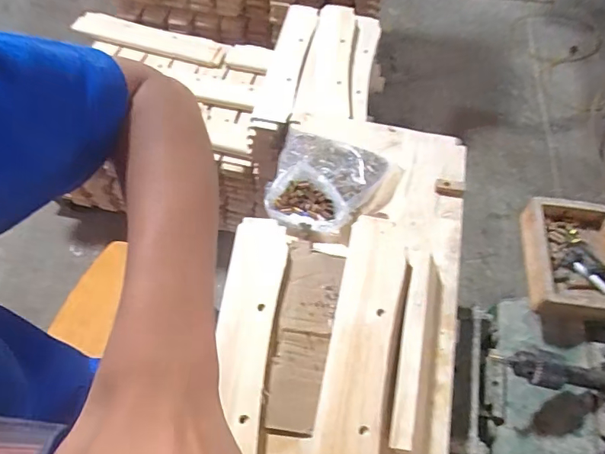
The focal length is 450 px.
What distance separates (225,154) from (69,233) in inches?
30.09

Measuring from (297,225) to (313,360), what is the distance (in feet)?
0.763

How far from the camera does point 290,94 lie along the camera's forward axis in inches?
47.19

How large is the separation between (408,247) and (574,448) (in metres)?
0.371

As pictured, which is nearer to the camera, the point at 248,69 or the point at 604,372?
the point at 604,372

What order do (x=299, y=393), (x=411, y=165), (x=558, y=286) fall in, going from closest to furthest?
(x=299, y=393) < (x=558, y=286) < (x=411, y=165)

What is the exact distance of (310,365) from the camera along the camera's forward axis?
65.2 cm

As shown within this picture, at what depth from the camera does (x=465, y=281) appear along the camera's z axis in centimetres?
162.0

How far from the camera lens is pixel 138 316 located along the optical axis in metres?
0.201

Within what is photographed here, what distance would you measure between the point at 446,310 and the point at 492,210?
53.20 inches

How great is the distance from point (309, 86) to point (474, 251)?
885 millimetres

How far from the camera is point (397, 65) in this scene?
7.637 ft

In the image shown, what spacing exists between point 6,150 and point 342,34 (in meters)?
1.105

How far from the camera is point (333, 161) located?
85.4 centimetres

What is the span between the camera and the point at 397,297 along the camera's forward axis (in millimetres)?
652

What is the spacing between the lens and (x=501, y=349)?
78.4cm

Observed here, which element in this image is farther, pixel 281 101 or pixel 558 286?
pixel 281 101

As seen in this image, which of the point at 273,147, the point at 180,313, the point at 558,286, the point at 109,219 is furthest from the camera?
the point at 109,219

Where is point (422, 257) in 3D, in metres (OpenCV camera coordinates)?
(0.194, 0.050, 0.723)

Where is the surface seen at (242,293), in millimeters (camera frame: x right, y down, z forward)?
(-90, 101, 687)

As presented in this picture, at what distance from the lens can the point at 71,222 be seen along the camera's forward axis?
1.650 m

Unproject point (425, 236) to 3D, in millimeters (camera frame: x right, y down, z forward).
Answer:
(217, 18, 787)

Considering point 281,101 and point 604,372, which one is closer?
point 604,372
